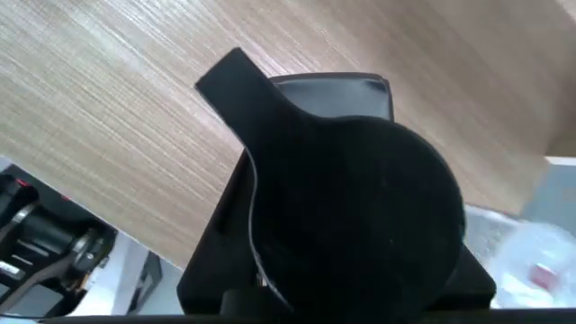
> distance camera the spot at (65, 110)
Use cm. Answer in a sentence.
The spot at (65, 110) is at a depth of 24.5 cm.
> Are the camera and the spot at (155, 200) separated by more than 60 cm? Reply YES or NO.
NO
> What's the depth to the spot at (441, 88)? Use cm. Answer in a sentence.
Along the camera's viewing axis, the spot at (441, 88) is 30.7 cm out.
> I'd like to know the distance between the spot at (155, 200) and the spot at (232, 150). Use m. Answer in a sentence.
The distance from the spot at (155, 200) to the spot at (232, 150) is 0.081 m.
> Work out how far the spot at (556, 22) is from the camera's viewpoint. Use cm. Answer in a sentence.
The spot at (556, 22) sits 32.6 cm from the camera.
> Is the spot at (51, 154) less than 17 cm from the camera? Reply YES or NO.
NO
